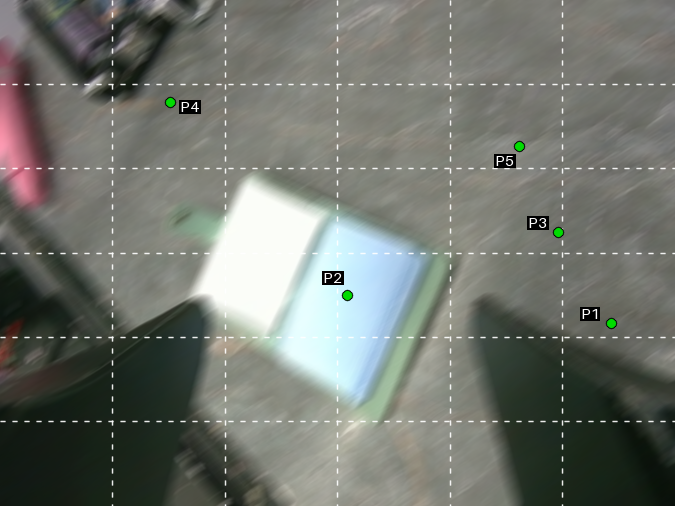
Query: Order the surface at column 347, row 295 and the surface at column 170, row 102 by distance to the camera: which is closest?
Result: the surface at column 347, row 295
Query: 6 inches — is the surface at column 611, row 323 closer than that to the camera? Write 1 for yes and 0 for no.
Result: 0
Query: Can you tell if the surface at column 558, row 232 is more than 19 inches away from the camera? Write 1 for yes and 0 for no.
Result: 0
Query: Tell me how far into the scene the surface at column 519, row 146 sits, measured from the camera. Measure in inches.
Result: ~9.6 inches
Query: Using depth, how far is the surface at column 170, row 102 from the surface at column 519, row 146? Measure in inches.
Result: ~11.7 inches
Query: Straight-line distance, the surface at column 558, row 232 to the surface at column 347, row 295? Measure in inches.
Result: ~4.7 inches
